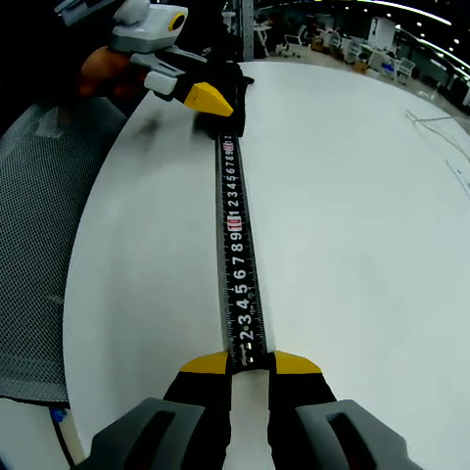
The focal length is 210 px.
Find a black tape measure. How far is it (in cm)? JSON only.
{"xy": [247, 350], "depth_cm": 10.5}
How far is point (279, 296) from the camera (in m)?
0.138
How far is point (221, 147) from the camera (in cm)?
19.0
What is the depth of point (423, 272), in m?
0.144
